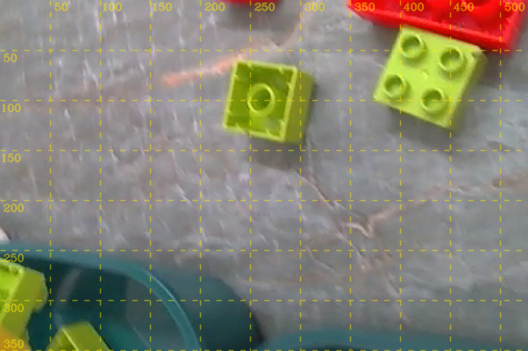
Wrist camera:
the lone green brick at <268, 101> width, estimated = 3.7 centimeters
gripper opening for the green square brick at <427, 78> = 3.2 centimeters
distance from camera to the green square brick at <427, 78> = 21.9 centimeters
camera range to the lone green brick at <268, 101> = 25.8 centimeters
